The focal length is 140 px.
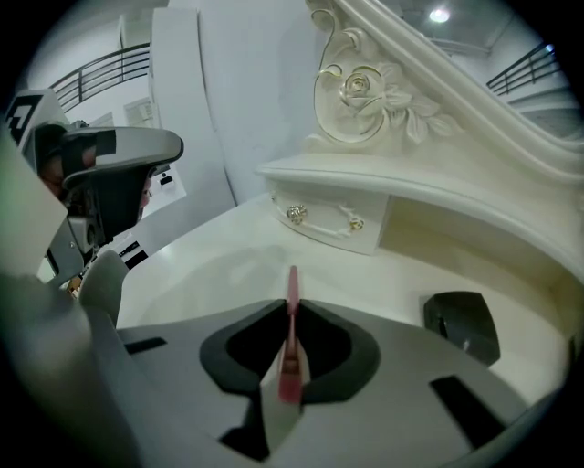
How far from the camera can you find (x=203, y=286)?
14.0cm

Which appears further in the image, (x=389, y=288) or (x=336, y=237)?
(x=336, y=237)

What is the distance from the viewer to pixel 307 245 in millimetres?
171

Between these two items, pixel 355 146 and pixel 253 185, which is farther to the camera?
pixel 253 185

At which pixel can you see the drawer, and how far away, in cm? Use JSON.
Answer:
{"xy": [328, 225], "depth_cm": 14.9}

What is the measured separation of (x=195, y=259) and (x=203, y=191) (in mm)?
619

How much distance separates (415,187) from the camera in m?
0.073

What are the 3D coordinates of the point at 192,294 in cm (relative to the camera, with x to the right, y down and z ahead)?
(-11.4, 7.3, 13.2)

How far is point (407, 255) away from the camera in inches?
5.14

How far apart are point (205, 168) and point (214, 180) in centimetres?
8.0

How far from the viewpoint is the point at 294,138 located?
12.22 inches

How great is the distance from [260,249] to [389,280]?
154mm

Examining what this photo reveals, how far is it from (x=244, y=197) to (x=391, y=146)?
0.687 metres

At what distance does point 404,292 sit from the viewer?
0.101 m

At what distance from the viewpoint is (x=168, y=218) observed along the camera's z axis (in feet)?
1.804

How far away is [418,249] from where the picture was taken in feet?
0.435

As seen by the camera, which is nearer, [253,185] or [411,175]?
[411,175]

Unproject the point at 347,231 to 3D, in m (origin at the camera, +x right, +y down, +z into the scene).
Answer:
(0.059, 0.000, 0.140)
